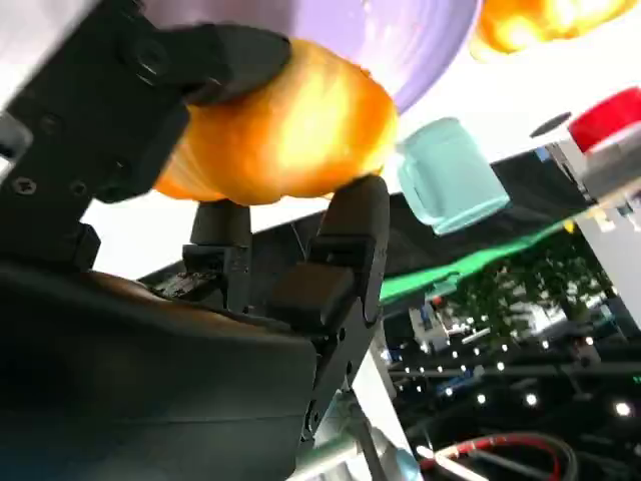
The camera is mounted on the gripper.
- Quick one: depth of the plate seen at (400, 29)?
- 0.22 m
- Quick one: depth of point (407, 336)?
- 3.47 m
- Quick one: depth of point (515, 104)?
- 0.42 m
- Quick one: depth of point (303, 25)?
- 0.20 m
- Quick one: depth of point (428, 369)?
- 4.52 m
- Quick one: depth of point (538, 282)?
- 3.59 m
